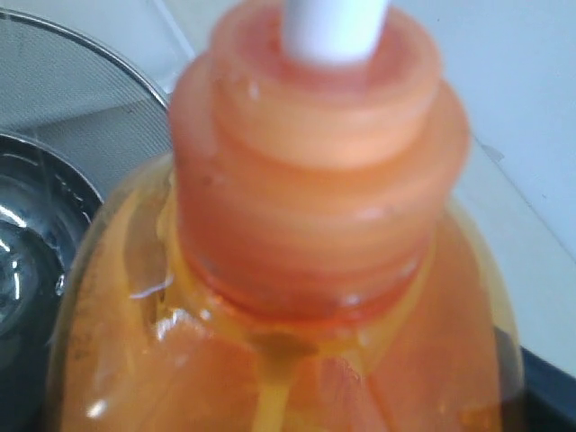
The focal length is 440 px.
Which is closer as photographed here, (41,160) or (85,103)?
(41,160)

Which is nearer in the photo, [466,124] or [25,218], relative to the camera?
[25,218]

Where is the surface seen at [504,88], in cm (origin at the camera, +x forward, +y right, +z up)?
(39.5, 19.2, 9.6)

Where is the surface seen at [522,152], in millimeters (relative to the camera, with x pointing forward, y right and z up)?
(402, 212, 41)

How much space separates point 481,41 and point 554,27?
6.2 cm

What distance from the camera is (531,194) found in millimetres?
408

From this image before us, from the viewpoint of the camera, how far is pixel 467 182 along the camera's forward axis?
1.311 ft

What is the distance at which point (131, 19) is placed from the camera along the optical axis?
1.161ft

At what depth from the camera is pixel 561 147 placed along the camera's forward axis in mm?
373

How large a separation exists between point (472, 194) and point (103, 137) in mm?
305

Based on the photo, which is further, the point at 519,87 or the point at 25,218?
the point at 519,87

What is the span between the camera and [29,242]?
21.2cm

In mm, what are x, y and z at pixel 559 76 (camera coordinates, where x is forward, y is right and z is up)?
(355, 216, 97)

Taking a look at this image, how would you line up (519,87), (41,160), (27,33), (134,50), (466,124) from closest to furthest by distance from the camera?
(41,160)
(27,33)
(134,50)
(519,87)
(466,124)

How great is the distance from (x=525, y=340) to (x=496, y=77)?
0.223m

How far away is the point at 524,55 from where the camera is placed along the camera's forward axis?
0.372 m

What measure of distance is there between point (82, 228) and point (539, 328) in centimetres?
33.5

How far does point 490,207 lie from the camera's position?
394mm

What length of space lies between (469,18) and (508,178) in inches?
5.92

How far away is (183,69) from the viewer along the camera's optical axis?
351mm

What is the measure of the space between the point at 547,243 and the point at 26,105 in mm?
416

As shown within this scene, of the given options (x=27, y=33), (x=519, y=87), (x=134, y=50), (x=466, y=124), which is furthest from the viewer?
(x=466, y=124)

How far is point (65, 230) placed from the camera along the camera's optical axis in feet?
0.700
